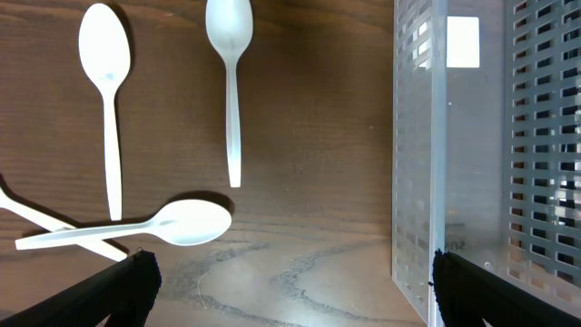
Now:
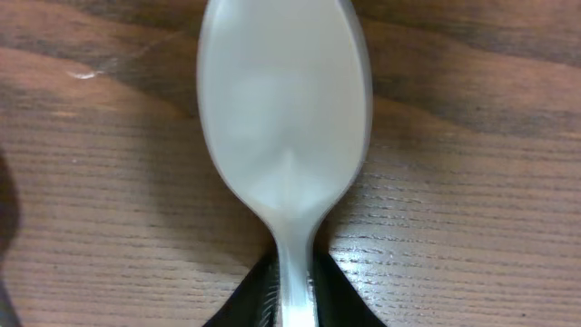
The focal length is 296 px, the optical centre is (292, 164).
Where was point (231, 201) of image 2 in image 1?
[214, 57]
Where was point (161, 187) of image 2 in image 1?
[189, 52]
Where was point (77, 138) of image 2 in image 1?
[163, 35]
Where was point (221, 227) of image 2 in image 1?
[211, 68]
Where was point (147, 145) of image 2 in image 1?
[186, 37]
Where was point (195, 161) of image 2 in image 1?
[203, 42]
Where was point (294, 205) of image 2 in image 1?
[236, 51]
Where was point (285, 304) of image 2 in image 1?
[235, 94]
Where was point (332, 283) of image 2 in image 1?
on the gripper
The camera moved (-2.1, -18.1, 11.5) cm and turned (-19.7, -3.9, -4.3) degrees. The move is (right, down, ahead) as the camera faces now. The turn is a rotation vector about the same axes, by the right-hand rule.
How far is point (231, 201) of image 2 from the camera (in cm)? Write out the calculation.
Same point in image 1: (214, 57)
Lens distortion: small
Corrected for the turn = (214, 57) rotated by (19.7, 3.9, 4.3) degrees = (235, -84)
Parallax in y = -84 − 201 = -285 px
Pixels from centre = -84 − 164 = -248 px
Depth = (focal length × move down − pixels from centre × move ahead) ÷ parallax = (296 × (-18.1) − (-248) × 11.5) ÷ (-285) = (-5357.6 − (-2852)) ÷ (-285) = -2505.6 ÷ (-285) = 8.8 cm
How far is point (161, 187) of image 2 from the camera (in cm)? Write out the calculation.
Same point in image 1: (189, 52)
Lens distortion: small
Corrected for the turn = (189, 52) rotated by (19.7, 3.9, 4.3) degrees = (205, -92)
Parallax in y = -92 − 187 = -279 px
Pixels from centre = -92 − 164 = -256 px
Depth = (focal length × move down − pixels from centre × move ahead) ÷ parallax = (296 × (-18.1) − (-256) × 11.5) ÷ (-279) = (-5357.6 − (-2944)) ÷ (-279) = -2413.6 ÷ (-279) = 8.7 cm
